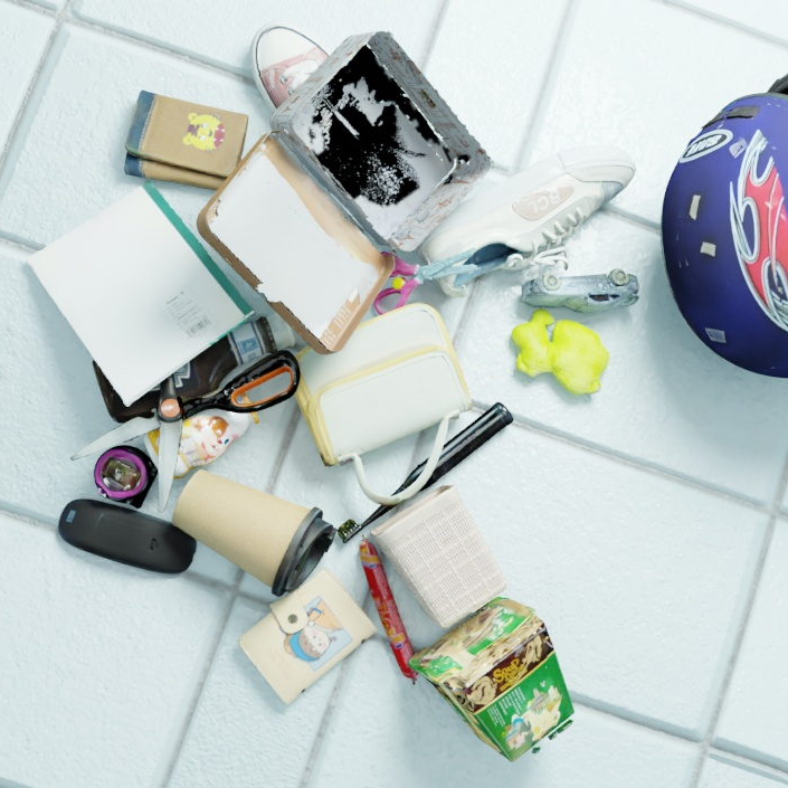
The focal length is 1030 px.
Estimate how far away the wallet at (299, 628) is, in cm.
100.6
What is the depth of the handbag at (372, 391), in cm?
101.3
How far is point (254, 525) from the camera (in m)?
0.939
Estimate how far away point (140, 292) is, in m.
0.995
